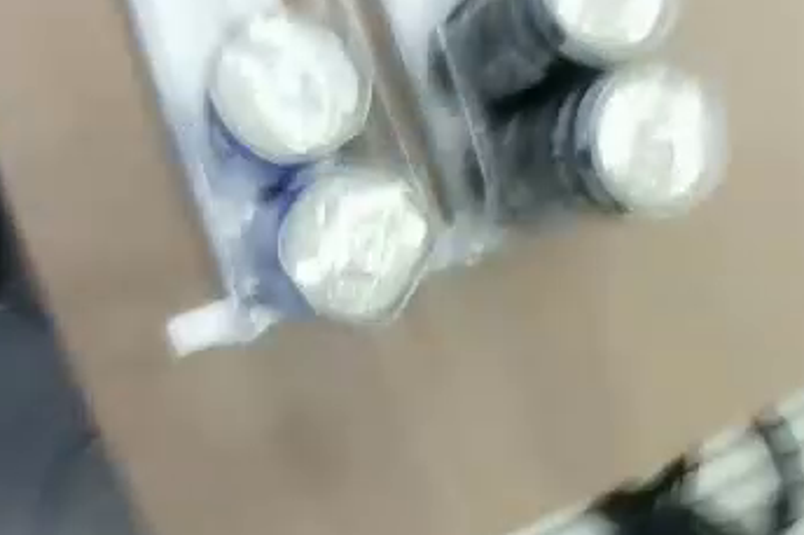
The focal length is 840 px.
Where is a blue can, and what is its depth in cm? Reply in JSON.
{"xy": [344, 234], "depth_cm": 25.6}
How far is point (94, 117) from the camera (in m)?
0.37
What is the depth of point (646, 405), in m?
0.45
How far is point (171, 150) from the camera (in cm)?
37.7
